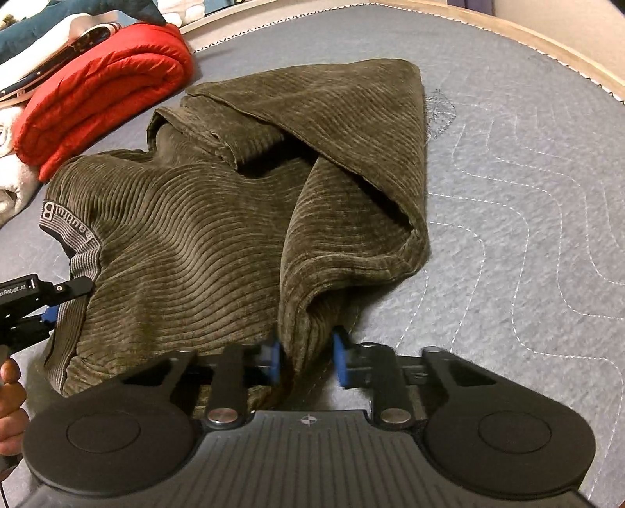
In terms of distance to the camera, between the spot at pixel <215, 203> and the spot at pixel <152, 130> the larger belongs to the spot at pixel <152, 130>.
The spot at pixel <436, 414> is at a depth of 5.5 centimeters.
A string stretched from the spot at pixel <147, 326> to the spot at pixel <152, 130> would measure 33.1 centimeters.
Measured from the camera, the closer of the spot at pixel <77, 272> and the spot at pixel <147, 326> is the spot at pixel <147, 326>.
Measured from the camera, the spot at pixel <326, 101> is 23.7 centimeters away.
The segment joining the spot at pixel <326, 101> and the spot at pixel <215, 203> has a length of 13.6 centimeters.
